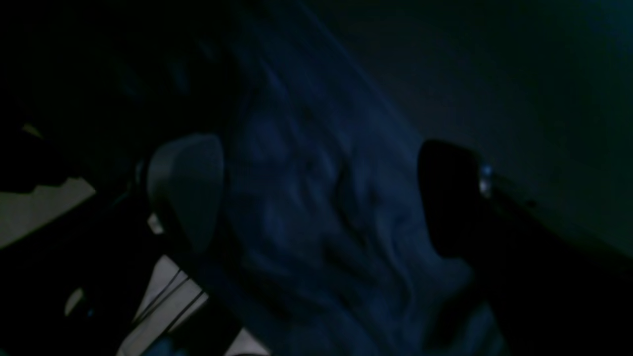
Looking through the camera, the surface at (587, 24) is about 21.6 centimetres away.
The image puts the surface at (269, 126) at a depth of 22.6 centimetres.
Ranking the surface at (17, 199) and the surface at (310, 36) by depth, the farther comes out as the surface at (17, 199).
Along the camera's viewing axis, the surface at (26, 213) is 100.6 centimetres out.
The surface at (591, 204) has a depth from the camera of 21.7 centimetres.
The surface at (370, 250) has a depth from the camera of 22.2 centimetres.
The distance from the surface at (370, 250) to the surface at (591, 204) is 18.3 centimetres.
